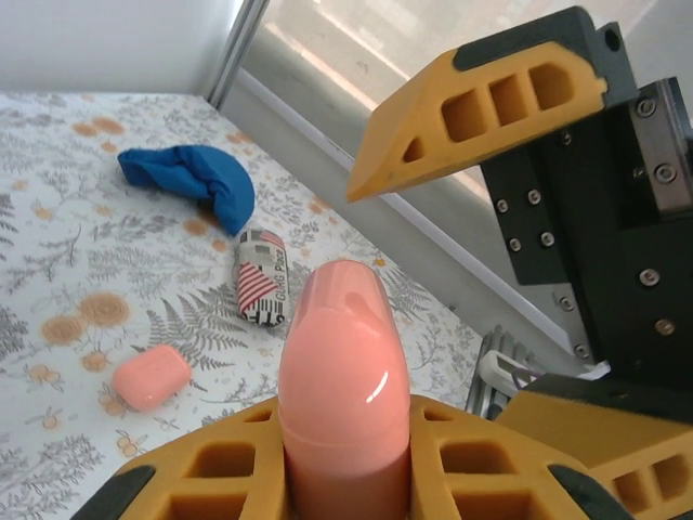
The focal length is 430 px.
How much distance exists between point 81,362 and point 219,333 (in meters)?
0.130

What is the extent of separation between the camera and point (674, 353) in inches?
5.10

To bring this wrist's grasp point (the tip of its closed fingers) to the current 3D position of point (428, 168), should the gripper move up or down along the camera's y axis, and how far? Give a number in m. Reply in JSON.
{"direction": "up", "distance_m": 0.056}

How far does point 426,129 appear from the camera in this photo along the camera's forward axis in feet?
0.320

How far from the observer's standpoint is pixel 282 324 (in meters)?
0.501

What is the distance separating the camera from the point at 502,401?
2.109ft

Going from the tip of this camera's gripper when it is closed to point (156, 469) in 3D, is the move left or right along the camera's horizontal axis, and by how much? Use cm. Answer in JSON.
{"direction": "left", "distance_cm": 2.9}

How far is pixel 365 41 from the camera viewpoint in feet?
2.551

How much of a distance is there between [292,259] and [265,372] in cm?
20.5

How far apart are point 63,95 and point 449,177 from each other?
2.082ft

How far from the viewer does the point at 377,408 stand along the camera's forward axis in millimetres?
61

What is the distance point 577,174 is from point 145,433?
1.124ft

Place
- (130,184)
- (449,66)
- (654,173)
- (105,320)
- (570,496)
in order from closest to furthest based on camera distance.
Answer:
1. (570,496)
2. (449,66)
3. (654,173)
4. (105,320)
5. (130,184)

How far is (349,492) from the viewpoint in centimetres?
6.3

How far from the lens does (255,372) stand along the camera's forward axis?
43.2cm

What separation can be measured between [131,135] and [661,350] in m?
0.655

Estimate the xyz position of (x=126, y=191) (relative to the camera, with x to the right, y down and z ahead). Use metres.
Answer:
(-0.264, -0.084, 0.518)

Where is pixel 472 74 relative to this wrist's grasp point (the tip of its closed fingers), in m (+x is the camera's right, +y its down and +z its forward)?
(0.028, -0.078, 0.005)

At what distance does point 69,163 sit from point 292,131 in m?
0.476

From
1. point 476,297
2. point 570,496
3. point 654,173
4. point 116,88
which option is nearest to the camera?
point 570,496

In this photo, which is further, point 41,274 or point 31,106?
point 31,106

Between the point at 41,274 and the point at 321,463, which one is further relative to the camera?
the point at 41,274

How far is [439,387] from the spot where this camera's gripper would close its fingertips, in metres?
0.522

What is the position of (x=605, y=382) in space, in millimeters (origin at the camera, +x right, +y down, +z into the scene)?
(93, 43, 148)

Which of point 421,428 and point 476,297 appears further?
point 476,297

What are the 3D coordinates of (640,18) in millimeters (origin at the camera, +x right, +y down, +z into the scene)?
(434, -350, 614)

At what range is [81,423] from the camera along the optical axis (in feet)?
1.026
